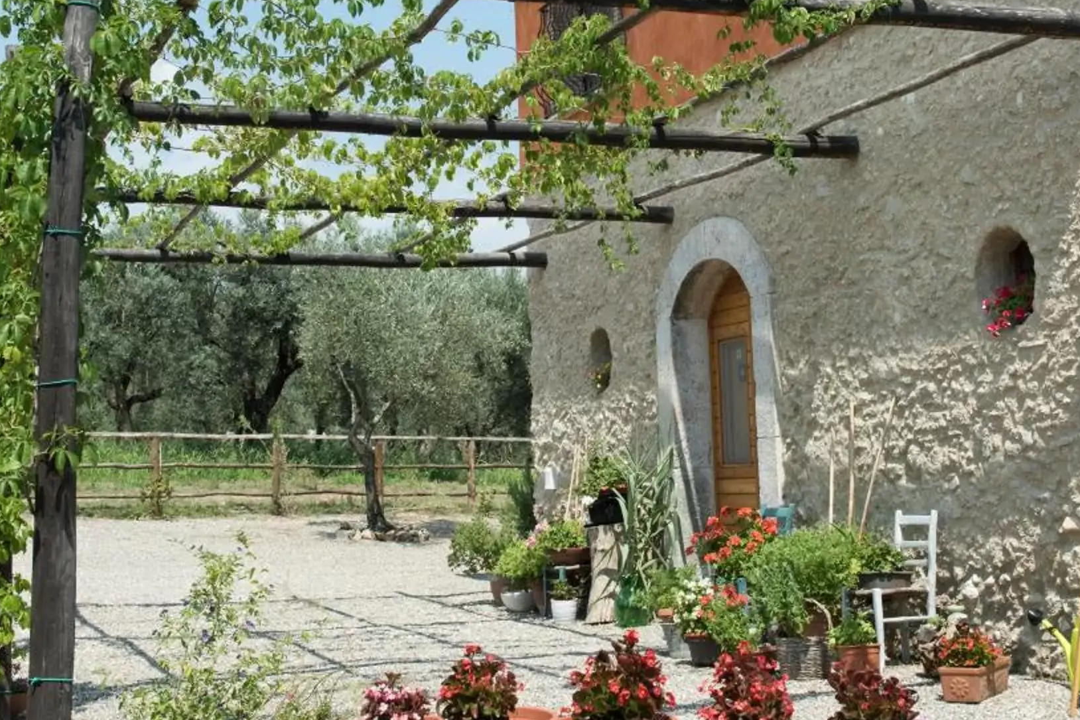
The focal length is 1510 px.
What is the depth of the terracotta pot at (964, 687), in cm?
632.8
